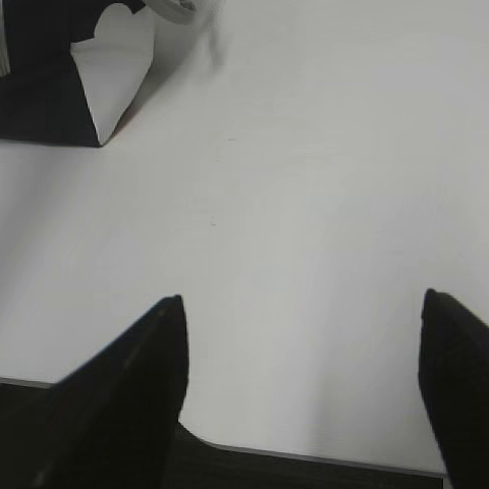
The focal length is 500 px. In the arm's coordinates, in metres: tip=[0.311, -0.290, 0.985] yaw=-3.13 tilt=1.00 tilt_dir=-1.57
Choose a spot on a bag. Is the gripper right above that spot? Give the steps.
Bag: at (64, 63)
Where the gripper would land: (291, 462)
Error right in the image: about -0.190 m
Error up in the image: about 0.300 m
Image right, in the arm's axes = (cos(yaw), sin(yaw)) = (cos(-3.13), sin(-3.13)) = (-1.000, -0.012)
Image up, in the arm's axes = (-sin(yaw), cos(yaw)) = (0.012, -1.000)
Move = error right * image right + error up * image up = -0.190 * (-1.000, -0.012) + 0.300 * (0.012, -1.000) = (0.194, -0.298) m
New position = tip + move = (0.311, -0.290) + (0.194, -0.298) = (0.505, -0.588) m
Distance to move = sqrt(0.194^2 + (-0.298)^2) = 0.356 m
Lined up (within 0.02 m)? 0.356 >= 0.02, so no
